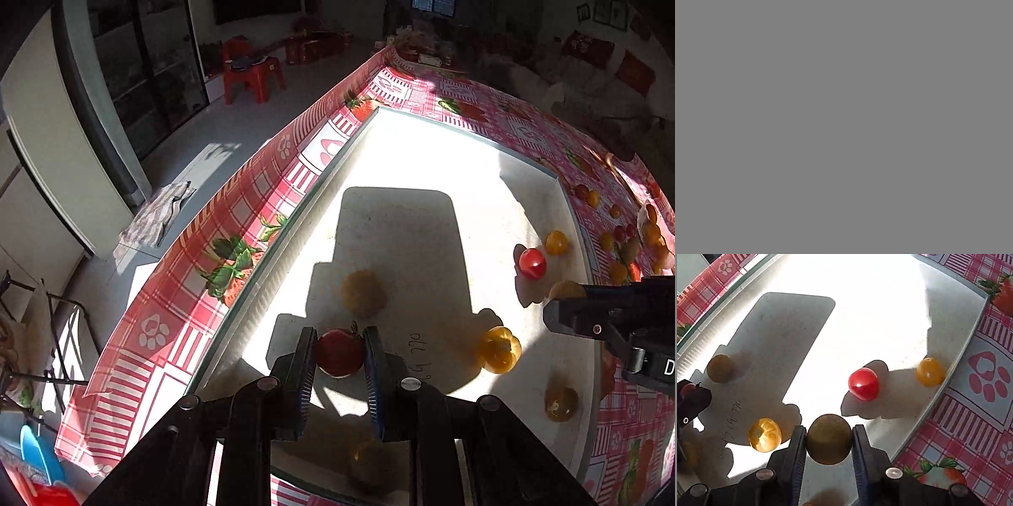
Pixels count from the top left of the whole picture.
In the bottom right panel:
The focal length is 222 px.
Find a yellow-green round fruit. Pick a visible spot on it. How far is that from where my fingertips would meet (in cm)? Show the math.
Where the fingertips would meet: pixel (829, 438), depth ≈ 12.9 cm
Yellow-green round fruit: pixel (830, 439), depth ≈ 10.6 cm
Forward = object depth - fingertip depth = 10.6 - 12.9 = -2.3 cm
Right of the fingertips ≈ 0.0 cm
Down from the fingertips ≈ -0.6 cm
Straight-line distance = √(forward² + right² + down²) = √((-2.3)² + 0.0² + (-0.6)²) = 2.4 cm
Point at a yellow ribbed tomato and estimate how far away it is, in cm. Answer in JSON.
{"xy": [765, 434], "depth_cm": 14.5}
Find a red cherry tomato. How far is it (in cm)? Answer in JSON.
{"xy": [863, 384], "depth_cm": 14.9}
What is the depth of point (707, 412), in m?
0.185
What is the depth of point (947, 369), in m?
0.159
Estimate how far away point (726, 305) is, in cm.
20.4
